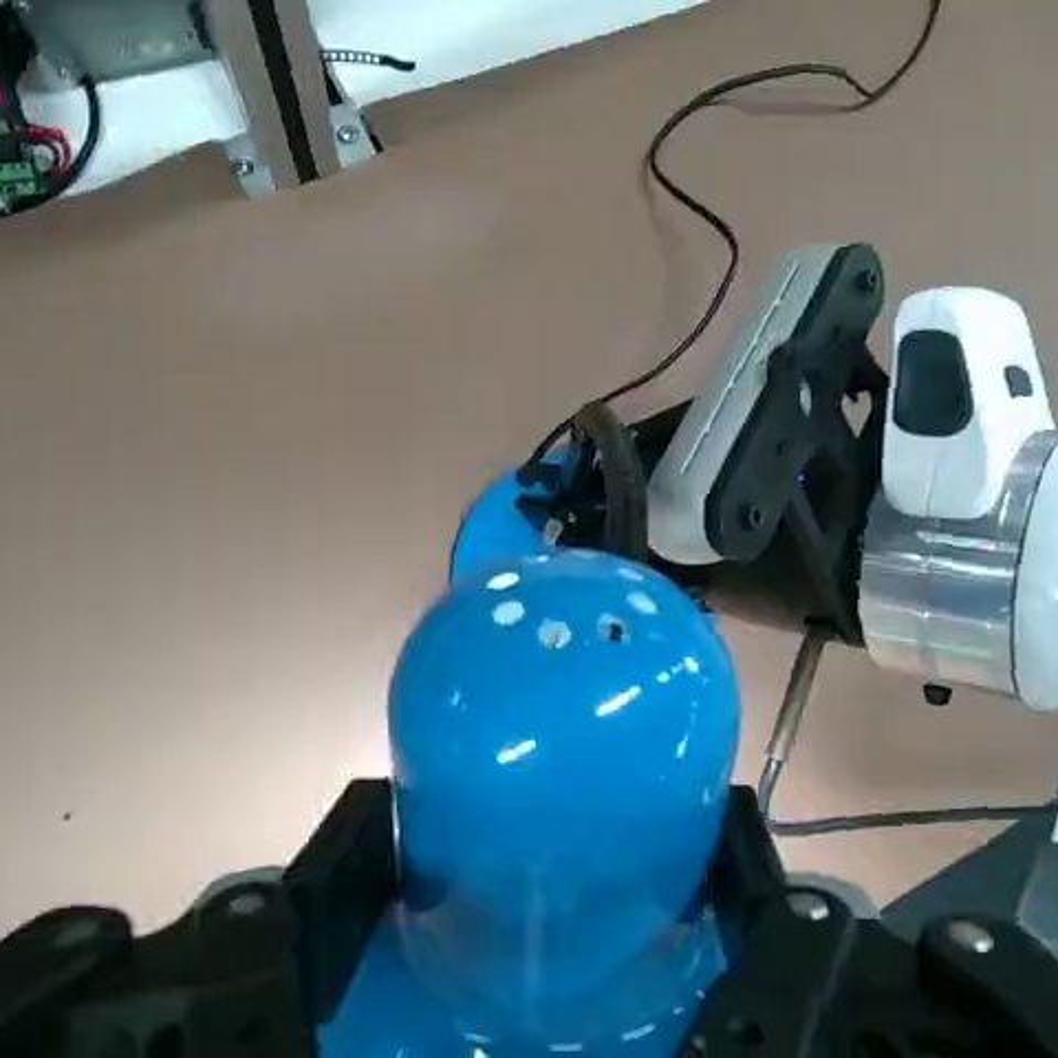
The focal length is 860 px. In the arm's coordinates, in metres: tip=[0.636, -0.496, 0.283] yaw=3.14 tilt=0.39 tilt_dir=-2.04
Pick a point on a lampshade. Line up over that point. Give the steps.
Lampshade: pixel (558, 781)
Spot straight below the gripper: (558, 818)
Offset right in the image ≈ -0.004 m
Offset up in the image ≈ 0.009 m
Image right, in the arm's axes = (cos(yaw), sin(yaw)) = (cos(3.14), sin(3.14)) = (-1.000, 0.002)
Image up, in the arm's axes = (-sin(yaw), cos(yaw)) = (-0.002, -1.000)
Move = offset right × image right + offset up × image up = -0.004 × (-1.000, 0.002) + 0.009 × (-0.002, -1.000) = (0.004, -0.009) m
Goal = tip + move = (0.636, -0.496) + (0.004, -0.009) = (0.640, -0.505) m
Length of the move = √(0.004² + (-0.009)²) = 0.010 m
Lined up already (within 0.02 m)? 0.010 < 0.02, so yes
